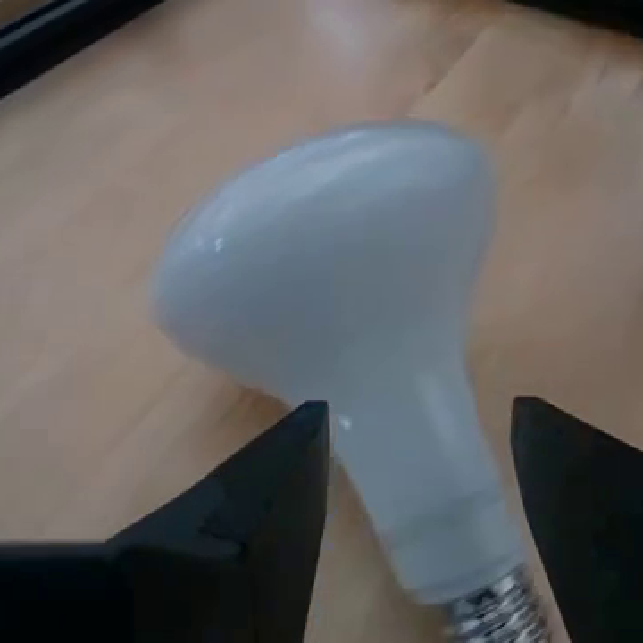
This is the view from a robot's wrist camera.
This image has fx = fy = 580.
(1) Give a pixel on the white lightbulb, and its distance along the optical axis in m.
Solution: [325, 268], 0.127 metres
